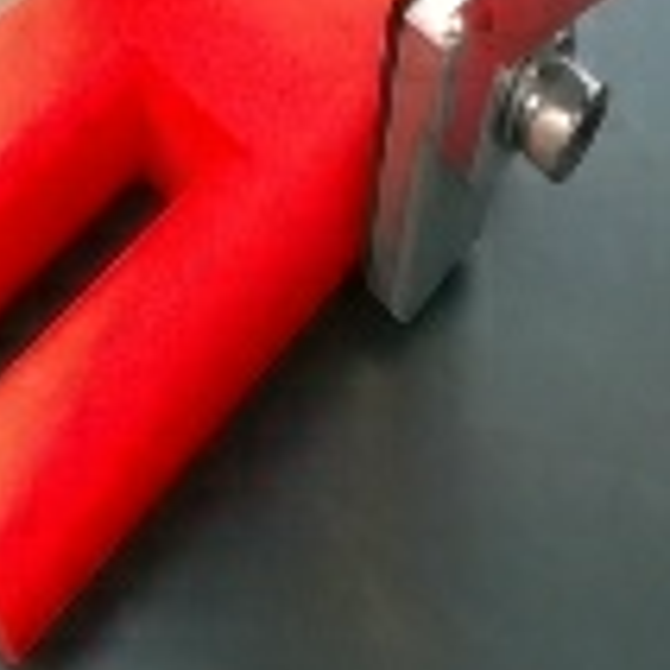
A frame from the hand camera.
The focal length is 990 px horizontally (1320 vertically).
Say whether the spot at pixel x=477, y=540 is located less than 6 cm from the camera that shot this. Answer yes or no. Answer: No.
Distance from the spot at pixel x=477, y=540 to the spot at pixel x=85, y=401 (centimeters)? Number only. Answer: 5.0
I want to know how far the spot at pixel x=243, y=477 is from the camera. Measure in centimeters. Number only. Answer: 12.7
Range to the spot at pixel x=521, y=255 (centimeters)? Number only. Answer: 14.7
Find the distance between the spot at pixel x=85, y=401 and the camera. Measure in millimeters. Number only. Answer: 116
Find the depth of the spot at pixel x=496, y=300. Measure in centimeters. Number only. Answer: 14.3
